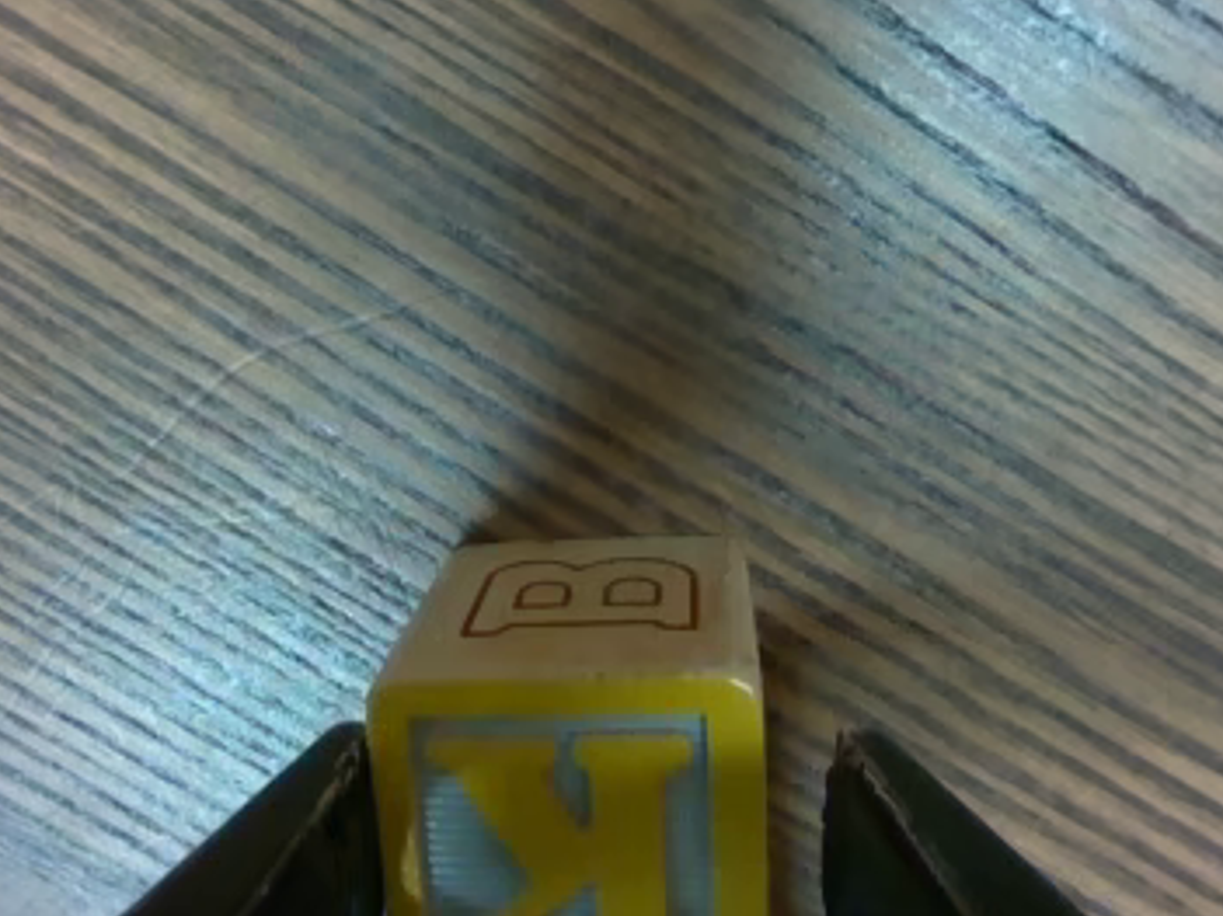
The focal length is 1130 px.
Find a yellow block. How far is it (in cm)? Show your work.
Location: (566, 698)
Edges: (374, 771), (761, 771)
Span in the image = 761 - 374 = 387 px
Actual span: about 2.9 cm
Depth = focal length * actual span / span in the image = 1130 * 2.9 / 387 = 8.5 cm
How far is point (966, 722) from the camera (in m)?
0.113
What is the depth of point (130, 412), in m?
0.113
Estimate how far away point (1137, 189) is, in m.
0.102
